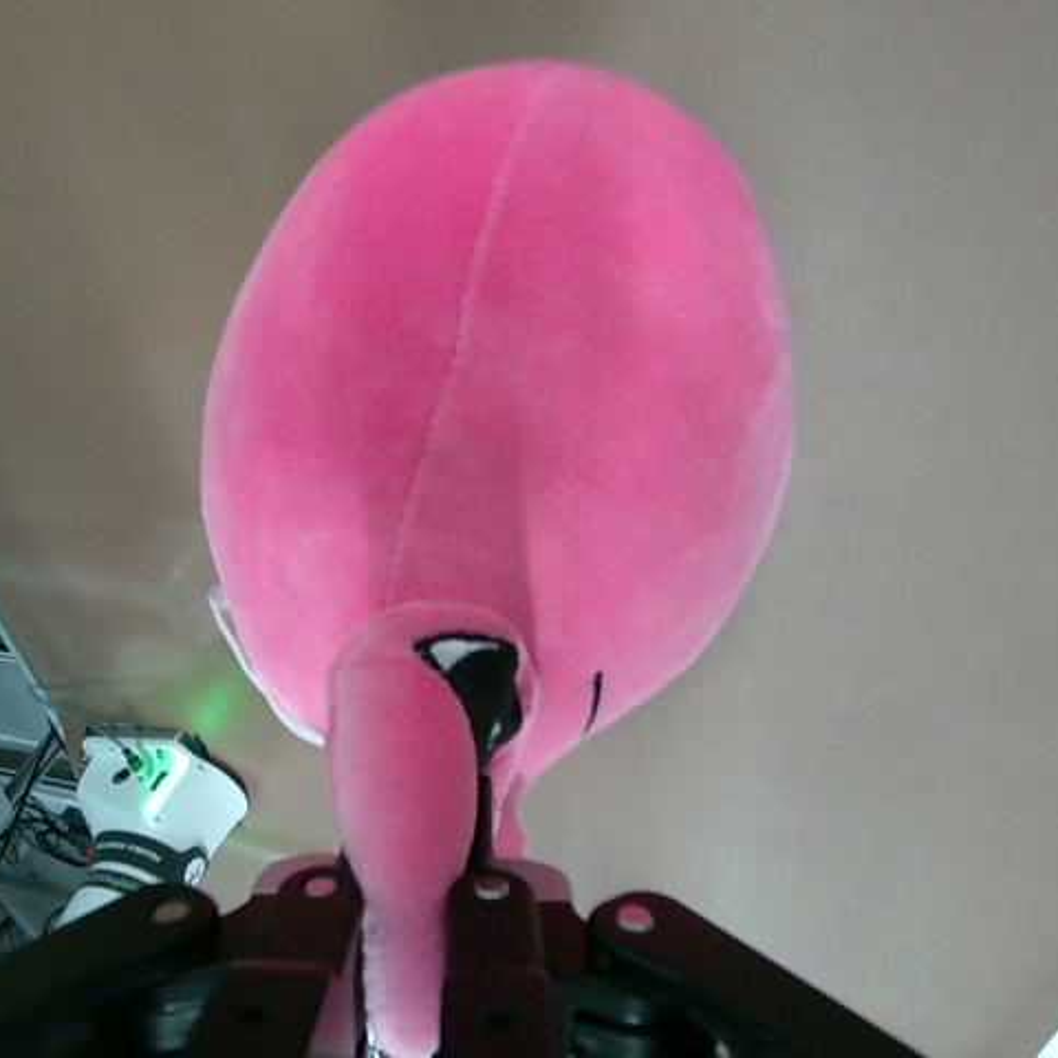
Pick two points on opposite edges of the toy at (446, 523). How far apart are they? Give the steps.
Actual size: about 12.3 cm
Edge pixels: (215, 366), (674, 678)
Apparent size = sqrt((674 - 215)^2 + (678 - 366)^2) = 555 px
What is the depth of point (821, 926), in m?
0.924
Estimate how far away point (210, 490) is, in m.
0.185
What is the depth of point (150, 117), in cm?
52.7
